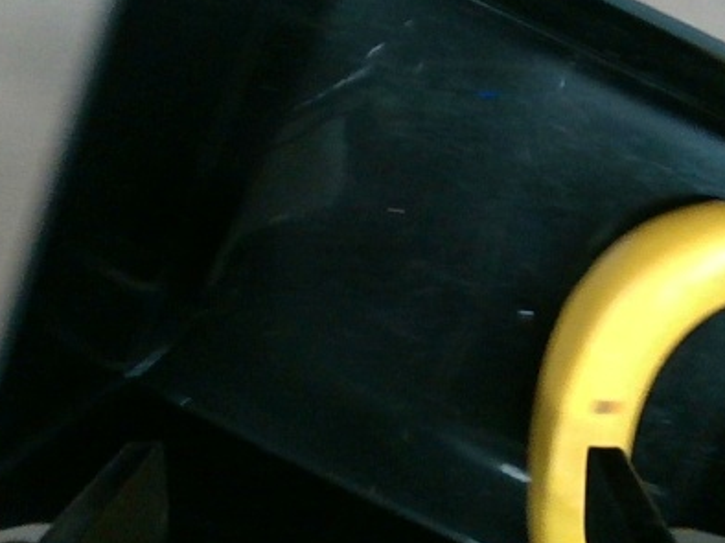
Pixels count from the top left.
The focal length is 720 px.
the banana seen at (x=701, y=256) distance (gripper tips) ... 5.8 in
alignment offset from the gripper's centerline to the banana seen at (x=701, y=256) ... right by 4.3 in; up by 1.5 in
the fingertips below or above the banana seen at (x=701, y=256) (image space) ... below
